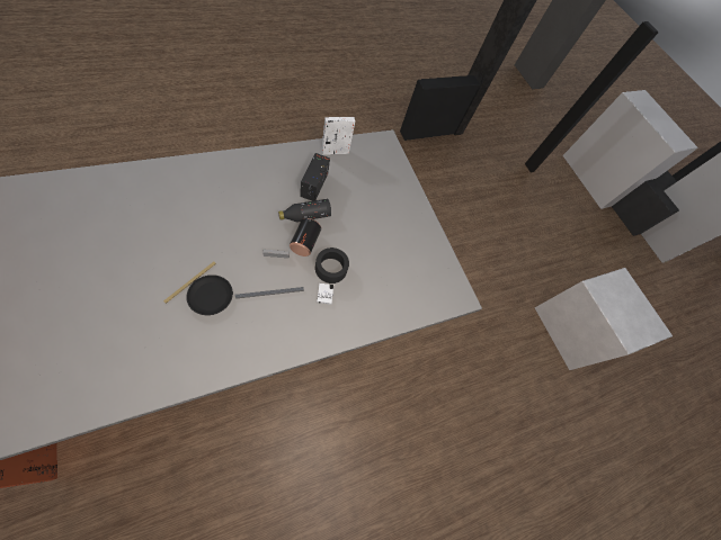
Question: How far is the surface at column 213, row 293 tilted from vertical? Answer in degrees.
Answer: 90

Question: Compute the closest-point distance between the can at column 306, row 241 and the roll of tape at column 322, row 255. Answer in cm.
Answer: 2.5

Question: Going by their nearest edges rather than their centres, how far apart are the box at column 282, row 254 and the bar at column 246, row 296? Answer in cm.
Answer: 11.1

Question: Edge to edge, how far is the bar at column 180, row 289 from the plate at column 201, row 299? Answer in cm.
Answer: 1.3

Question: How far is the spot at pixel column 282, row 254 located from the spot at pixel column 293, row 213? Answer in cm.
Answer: 15.0

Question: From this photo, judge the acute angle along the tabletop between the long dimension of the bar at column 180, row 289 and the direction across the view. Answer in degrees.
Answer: 51

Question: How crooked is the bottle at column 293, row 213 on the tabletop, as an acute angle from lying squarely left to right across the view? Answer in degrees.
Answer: 18

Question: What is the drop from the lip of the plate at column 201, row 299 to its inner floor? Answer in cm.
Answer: 1.2

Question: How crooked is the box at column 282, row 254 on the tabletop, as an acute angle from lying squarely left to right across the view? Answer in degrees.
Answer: 0

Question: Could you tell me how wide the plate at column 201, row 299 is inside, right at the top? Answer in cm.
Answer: 12.3

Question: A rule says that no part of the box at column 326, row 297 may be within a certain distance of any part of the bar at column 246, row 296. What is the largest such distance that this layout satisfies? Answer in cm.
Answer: 4.6

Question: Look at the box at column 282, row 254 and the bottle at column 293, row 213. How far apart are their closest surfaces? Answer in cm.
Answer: 11.8

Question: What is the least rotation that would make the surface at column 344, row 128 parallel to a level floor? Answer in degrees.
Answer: 90

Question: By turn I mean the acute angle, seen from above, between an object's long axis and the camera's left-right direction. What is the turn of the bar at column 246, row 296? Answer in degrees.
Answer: 11

